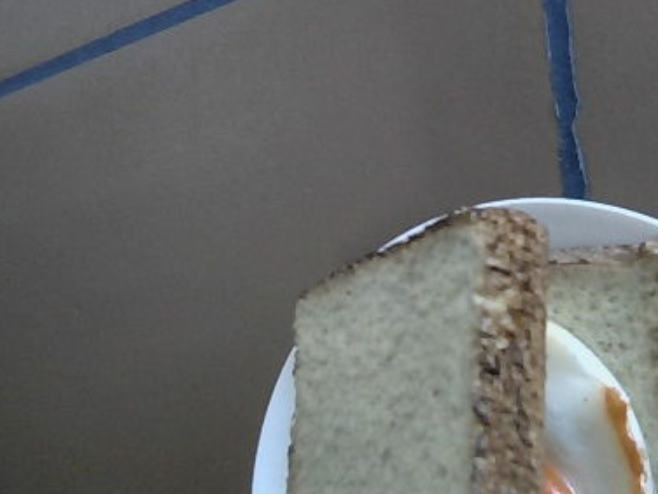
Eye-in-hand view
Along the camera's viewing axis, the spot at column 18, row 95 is 475 mm out.
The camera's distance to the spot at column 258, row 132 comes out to 366 mm.
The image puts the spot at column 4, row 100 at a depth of 482 mm.
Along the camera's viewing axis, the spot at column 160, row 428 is 372 mm out.
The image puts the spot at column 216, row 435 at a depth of 353 mm.
